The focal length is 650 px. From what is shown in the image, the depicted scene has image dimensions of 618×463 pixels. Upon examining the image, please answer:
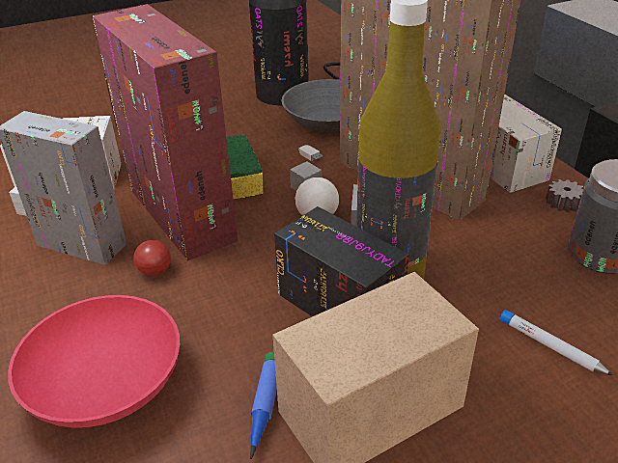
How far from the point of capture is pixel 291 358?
49.6 centimetres

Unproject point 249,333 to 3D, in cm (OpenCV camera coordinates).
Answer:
(-6.0, 10.2, 65.4)

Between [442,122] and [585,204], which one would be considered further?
[442,122]

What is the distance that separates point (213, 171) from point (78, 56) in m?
0.681

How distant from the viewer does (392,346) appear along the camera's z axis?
503 mm

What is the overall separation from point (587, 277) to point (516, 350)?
147 mm

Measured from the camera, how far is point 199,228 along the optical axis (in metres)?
0.730

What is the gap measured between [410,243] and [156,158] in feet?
0.936

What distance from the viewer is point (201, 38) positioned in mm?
1293

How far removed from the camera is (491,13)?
2.112 ft

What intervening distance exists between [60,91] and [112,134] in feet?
1.001

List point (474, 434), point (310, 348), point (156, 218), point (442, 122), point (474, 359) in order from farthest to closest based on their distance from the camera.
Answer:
point (156, 218) > point (442, 122) > point (474, 359) > point (474, 434) > point (310, 348)

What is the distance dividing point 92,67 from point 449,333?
928 millimetres

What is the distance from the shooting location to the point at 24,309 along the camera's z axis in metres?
0.688

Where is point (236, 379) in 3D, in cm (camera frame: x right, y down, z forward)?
(-6.8, 13.8, 60.7)

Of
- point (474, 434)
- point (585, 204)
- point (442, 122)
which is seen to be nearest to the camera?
point (474, 434)

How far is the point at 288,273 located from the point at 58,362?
0.772 feet

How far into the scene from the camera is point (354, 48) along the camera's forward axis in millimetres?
789

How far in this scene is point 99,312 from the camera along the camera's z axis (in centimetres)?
64.5

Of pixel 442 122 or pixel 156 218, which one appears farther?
pixel 156 218

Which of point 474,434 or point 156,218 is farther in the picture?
point 156,218

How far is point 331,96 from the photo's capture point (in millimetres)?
1034

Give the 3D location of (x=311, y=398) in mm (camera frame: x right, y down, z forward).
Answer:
(2, 125, 486)
